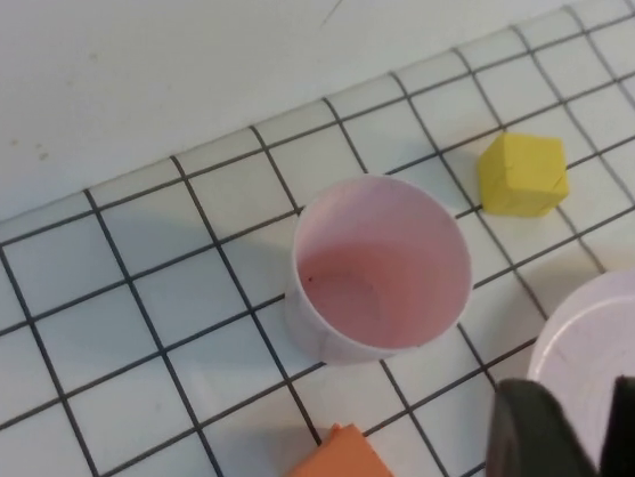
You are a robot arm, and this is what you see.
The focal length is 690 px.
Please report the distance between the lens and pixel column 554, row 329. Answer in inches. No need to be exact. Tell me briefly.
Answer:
It's about 14 inches away.
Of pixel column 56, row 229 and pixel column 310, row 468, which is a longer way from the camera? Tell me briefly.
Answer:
Looks like pixel column 56, row 229.
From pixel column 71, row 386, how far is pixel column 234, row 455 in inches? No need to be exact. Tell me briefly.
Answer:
Close to 3 inches.
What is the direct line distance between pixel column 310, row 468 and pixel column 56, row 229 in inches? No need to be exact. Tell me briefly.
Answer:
Roughly 7 inches.
